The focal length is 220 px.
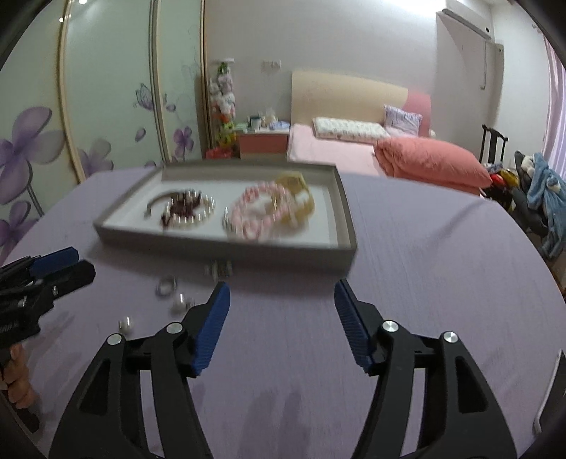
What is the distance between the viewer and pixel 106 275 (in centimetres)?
19.1

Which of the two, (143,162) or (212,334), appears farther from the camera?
(143,162)

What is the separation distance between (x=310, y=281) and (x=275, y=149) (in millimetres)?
1839

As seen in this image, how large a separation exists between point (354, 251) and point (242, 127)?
6.545ft

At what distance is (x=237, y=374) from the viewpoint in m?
0.130

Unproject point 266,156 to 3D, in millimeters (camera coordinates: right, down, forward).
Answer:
(-144, -664, 1926)

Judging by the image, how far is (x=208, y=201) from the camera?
29.7cm

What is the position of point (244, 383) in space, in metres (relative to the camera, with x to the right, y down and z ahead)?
(-0.027, 0.109, 0.124)

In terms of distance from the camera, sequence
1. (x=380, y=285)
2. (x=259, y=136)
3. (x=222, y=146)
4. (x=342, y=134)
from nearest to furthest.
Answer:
(x=380, y=285) → (x=342, y=134) → (x=259, y=136) → (x=222, y=146)

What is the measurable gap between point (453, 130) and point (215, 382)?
292.0 cm

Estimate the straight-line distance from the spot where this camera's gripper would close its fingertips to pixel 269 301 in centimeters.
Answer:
6.1

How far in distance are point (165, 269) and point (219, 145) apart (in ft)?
6.854

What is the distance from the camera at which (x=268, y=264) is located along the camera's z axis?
0.208 m

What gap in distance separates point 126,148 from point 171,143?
1.621 ft

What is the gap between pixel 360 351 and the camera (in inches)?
2.82

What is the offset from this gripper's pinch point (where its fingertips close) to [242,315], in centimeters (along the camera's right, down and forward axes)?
(-3.5, 3.6, 4.2)

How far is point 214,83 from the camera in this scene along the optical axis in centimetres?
163.4

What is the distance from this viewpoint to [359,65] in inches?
62.31

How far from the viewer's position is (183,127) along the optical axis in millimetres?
1588

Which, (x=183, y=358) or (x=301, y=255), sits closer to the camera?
(x=183, y=358)

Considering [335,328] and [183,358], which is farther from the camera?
[335,328]

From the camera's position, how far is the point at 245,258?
205 mm

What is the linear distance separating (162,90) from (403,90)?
2.162 m

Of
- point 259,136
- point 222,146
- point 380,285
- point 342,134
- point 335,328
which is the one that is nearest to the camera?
point 335,328

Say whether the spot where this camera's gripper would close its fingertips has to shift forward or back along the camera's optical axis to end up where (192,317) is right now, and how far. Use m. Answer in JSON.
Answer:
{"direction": "back", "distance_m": 0.048}

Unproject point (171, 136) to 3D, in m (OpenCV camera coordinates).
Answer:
(-0.862, -0.723, 1.432)

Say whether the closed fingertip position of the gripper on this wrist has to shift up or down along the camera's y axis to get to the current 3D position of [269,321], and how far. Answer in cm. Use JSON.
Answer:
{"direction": "down", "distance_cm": 3.9}
